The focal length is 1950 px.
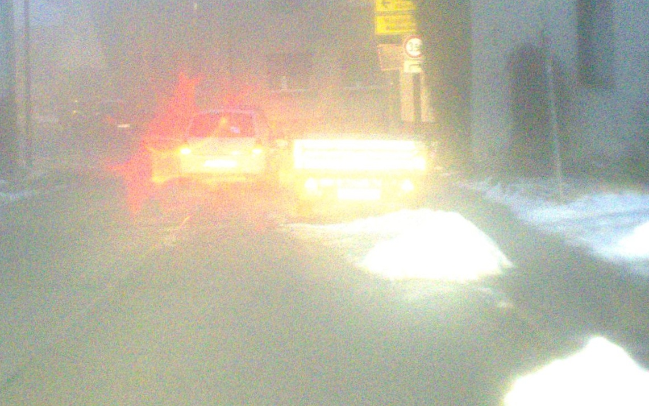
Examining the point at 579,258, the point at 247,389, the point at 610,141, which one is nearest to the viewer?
the point at 247,389

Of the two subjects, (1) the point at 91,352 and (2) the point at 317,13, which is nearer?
(1) the point at 91,352

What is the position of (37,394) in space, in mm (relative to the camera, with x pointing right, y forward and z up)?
(-1502, 10181, -997)

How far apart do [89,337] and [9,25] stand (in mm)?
23015

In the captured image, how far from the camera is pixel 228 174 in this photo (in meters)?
33.5

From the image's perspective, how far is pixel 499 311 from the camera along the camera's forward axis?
14337 millimetres

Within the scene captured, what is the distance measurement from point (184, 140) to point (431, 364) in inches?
889

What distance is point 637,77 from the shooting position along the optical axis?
29.3 m

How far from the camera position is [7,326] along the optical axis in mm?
13254

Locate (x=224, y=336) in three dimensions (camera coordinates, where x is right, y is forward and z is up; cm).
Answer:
(-64, 1251, -85)

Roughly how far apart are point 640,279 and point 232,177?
58.9ft

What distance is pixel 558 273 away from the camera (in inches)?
654

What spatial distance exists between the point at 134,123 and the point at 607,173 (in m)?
48.7

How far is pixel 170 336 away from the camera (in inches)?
494

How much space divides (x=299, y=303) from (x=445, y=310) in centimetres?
109

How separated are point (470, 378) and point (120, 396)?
207cm

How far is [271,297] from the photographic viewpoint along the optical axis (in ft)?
50.0

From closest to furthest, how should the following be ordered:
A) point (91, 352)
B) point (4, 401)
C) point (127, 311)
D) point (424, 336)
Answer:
point (4, 401), point (91, 352), point (424, 336), point (127, 311)

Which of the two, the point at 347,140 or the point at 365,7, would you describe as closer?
the point at 347,140

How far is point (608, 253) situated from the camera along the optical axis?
17758 mm

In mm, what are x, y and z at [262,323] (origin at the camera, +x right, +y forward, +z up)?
(-420, 13302, -818)

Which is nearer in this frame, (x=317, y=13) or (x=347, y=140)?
(x=347, y=140)

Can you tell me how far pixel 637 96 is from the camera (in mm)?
29397
